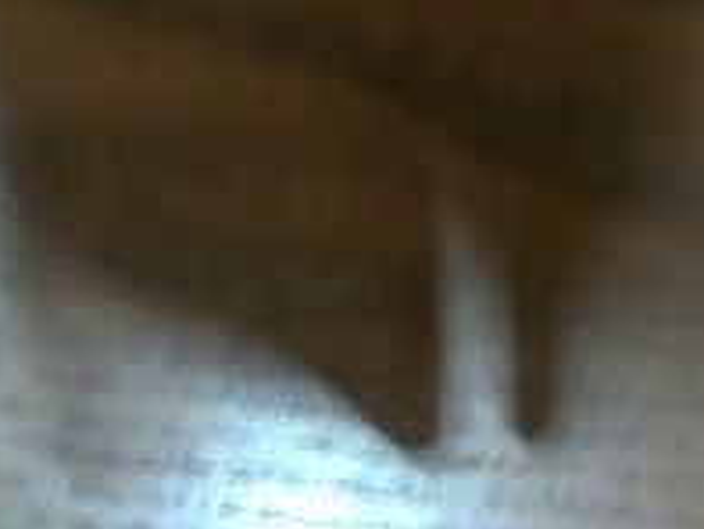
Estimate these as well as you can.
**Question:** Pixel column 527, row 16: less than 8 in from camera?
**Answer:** Yes.

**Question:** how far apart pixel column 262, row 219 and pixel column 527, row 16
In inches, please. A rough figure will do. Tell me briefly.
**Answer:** Pixel column 262, row 219 and pixel column 527, row 16 sit about 1 in from each other.

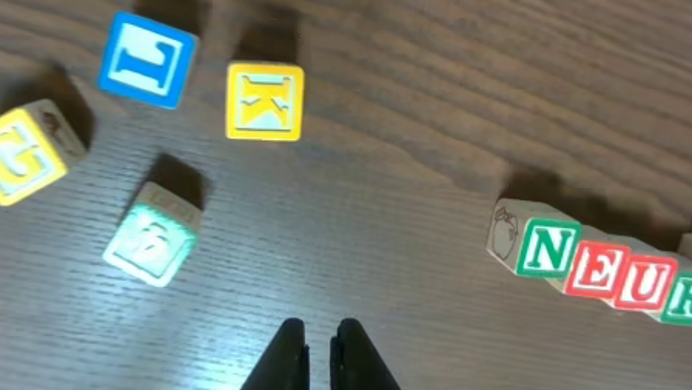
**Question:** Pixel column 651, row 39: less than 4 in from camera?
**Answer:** No.

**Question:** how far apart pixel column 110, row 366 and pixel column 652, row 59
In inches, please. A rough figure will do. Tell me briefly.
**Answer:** Pixel column 110, row 366 and pixel column 652, row 59 sit about 13 in from each other.

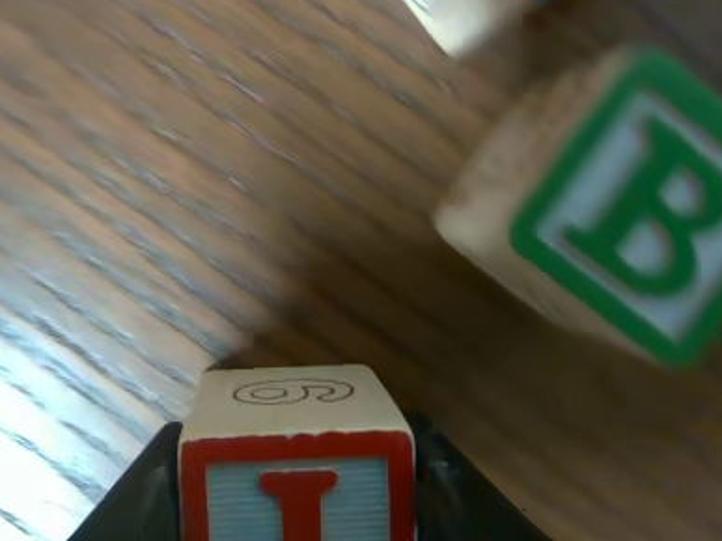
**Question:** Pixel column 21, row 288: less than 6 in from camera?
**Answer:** Yes.

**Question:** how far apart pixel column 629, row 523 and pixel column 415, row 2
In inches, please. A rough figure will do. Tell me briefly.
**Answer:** Pixel column 629, row 523 and pixel column 415, row 2 sit about 4 in from each other.

